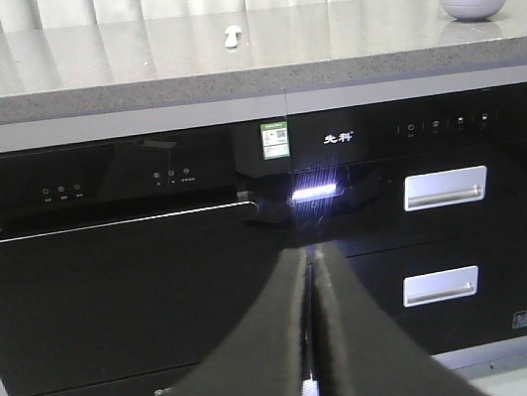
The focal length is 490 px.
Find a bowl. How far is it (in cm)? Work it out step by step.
Pixel: (466, 2)
Opposite edges: (441, 2), (504, 2)
Span in pixels = 504 - 441 = 63 px
Physical span: about 11.4 cm
Depth = focal length * physical span / span in pixels = 490 * 11.4 / 63 = 88.7 cm
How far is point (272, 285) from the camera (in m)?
0.096
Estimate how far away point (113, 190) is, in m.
0.812
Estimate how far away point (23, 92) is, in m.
0.730
